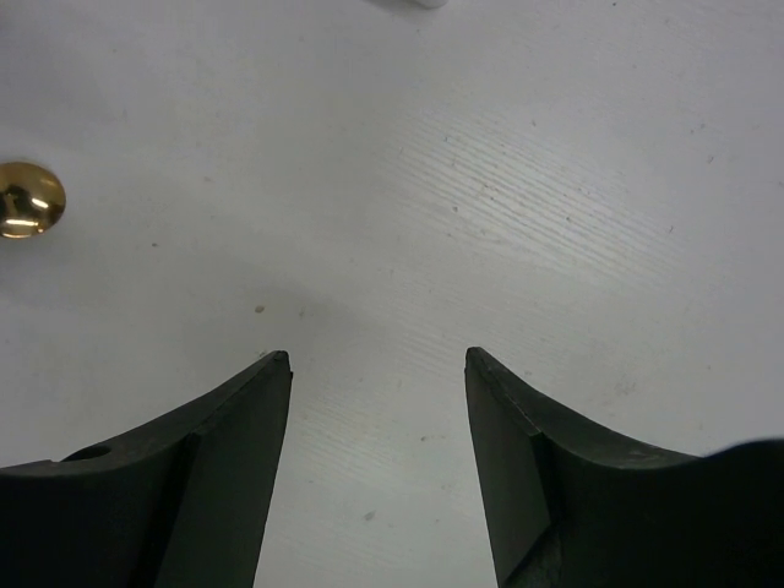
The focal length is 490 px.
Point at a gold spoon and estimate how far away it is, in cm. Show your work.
Pixel: (31, 190)
Endpoints: (33, 164), (33, 235)
Apparent span = 235 - 164 = 71 px
Physical span ≈ 4.0 cm
Distance = focal length · physical span / apparent span = 490 · 4.0 / 71 = 27.6 cm
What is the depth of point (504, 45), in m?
0.261
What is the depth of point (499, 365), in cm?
12.6
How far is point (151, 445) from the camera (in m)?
0.079
